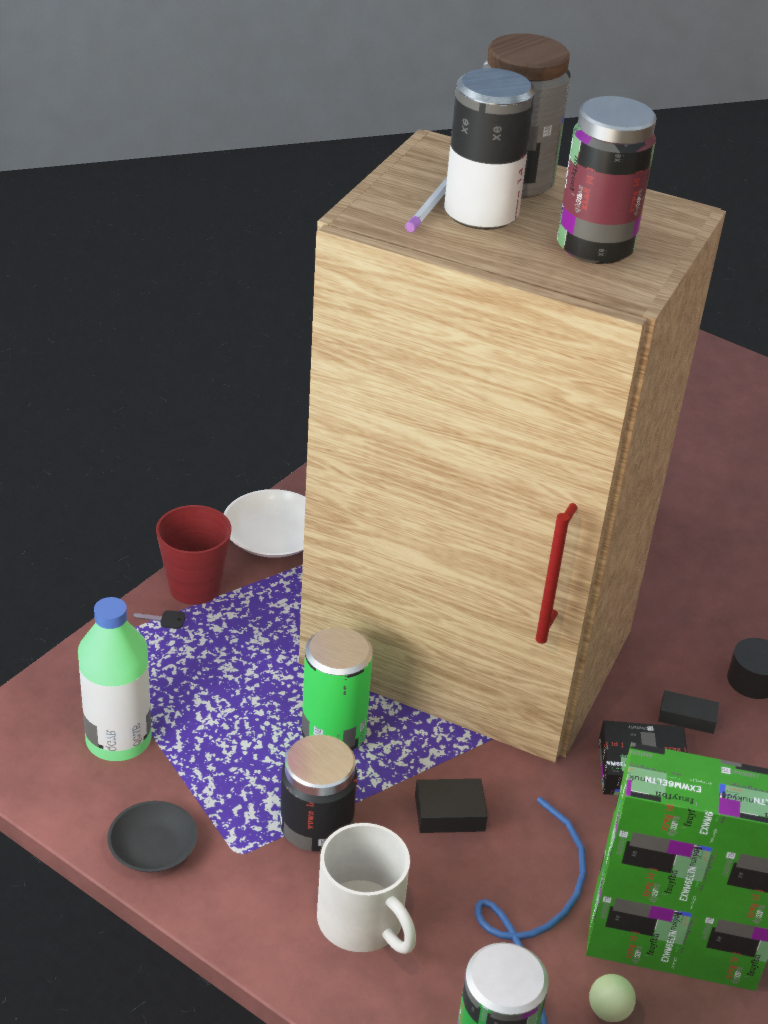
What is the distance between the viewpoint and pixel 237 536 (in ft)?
5.886

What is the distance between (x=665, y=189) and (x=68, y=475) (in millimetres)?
1909

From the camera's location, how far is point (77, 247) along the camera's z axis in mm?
3650

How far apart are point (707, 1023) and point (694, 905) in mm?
114

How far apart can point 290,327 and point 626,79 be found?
1523 millimetres

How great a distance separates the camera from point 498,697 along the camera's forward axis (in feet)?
5.066

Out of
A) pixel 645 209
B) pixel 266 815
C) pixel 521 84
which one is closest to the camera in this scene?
pixel 521 84

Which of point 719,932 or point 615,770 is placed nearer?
point 719,932

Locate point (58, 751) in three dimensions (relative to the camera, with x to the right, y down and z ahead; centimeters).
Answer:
(-32.4, 23.8, 153.6)

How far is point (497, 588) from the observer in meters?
1.462

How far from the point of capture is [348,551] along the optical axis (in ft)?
4.989

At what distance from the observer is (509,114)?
126.9cm

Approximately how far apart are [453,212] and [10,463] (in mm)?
1844

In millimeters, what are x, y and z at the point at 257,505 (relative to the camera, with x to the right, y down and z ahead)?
(-150, -8, 1835)

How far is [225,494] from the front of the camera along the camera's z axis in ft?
9.733

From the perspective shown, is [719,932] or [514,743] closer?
[719,932]

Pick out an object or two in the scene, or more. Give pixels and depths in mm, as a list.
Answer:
- bottle [115, 684]: 1463 mm

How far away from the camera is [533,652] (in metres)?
1.488
